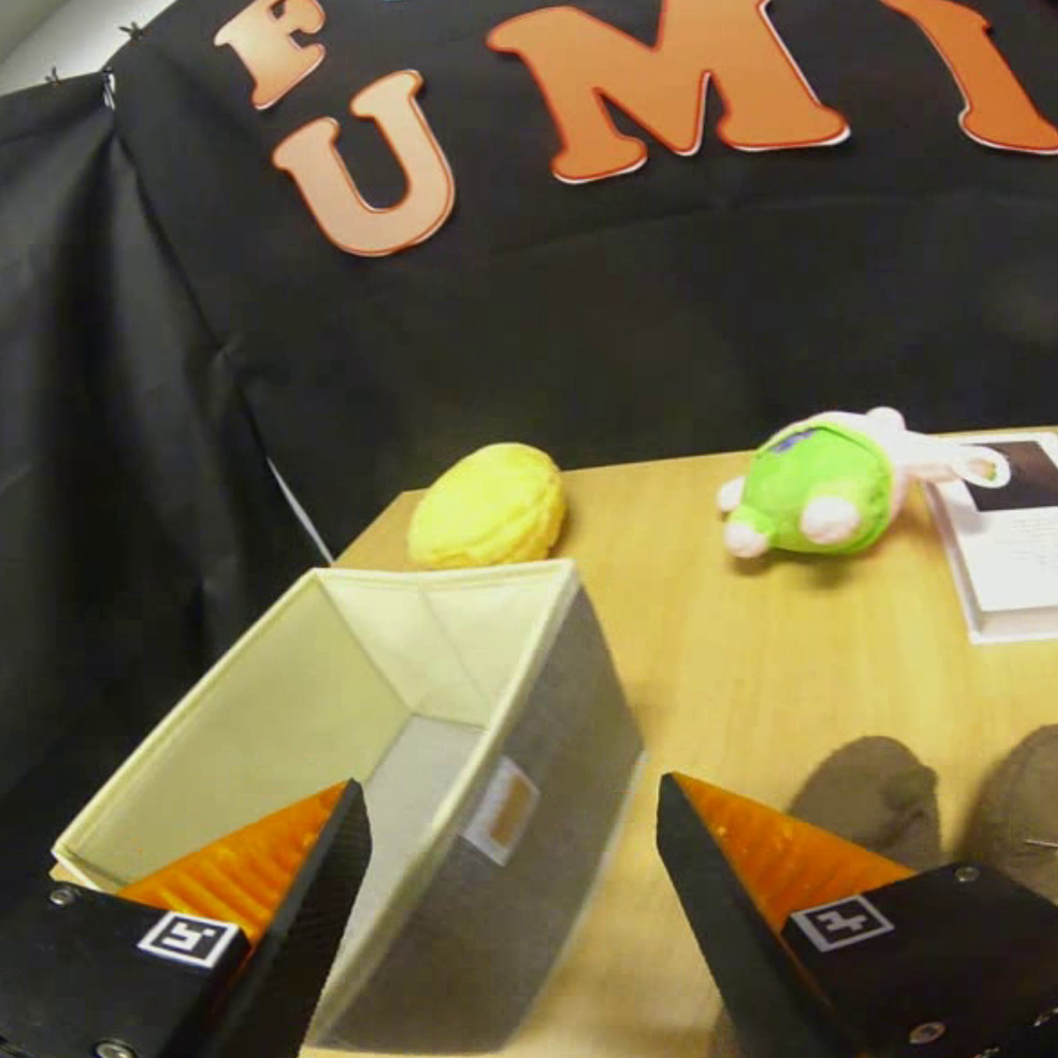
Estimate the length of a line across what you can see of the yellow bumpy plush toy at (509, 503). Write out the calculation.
True size ≈ 13.8 cm
Opposite edges: (417, 509), (563, 500)
Apparent size = √((563 − 417)² + (509 − 500)²) = 146 px
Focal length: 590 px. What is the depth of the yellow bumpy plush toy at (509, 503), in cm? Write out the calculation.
Distance = focal length × true size / apparent size = 590 × 13.8 / 146 = 55.8 cm
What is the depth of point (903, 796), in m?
0.246
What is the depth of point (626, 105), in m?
0.469
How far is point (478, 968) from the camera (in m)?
0.175
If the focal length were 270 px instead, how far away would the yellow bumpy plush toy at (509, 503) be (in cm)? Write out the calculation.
Distance = focal length × true size / apparent size = 270 × 13.8 / 146 = 25.5 cm
